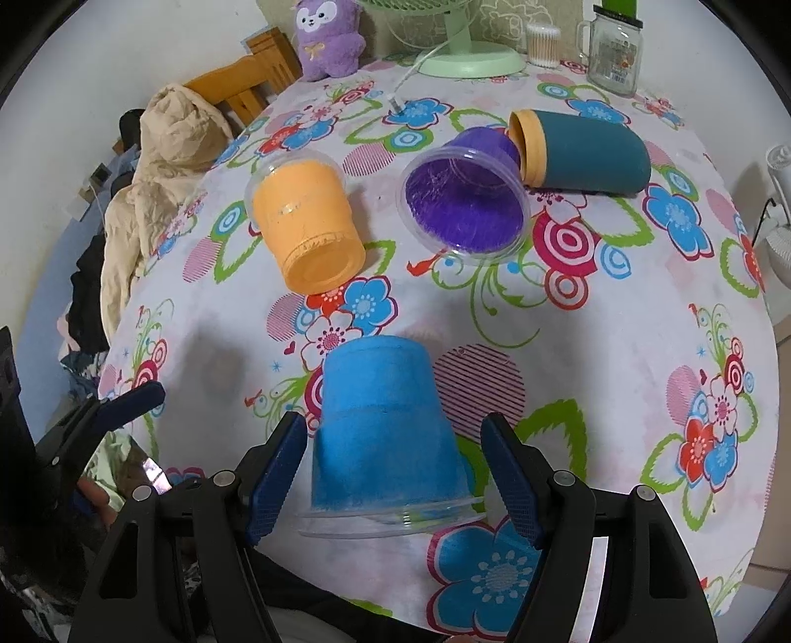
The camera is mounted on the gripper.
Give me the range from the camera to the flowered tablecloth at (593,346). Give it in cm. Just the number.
14.8
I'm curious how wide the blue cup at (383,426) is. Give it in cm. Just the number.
5.0
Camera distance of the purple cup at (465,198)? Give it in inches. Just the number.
7.7
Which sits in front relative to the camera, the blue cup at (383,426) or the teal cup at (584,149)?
blue cup
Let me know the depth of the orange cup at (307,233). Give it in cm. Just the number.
15.9
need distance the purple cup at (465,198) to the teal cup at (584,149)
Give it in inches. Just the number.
3.8
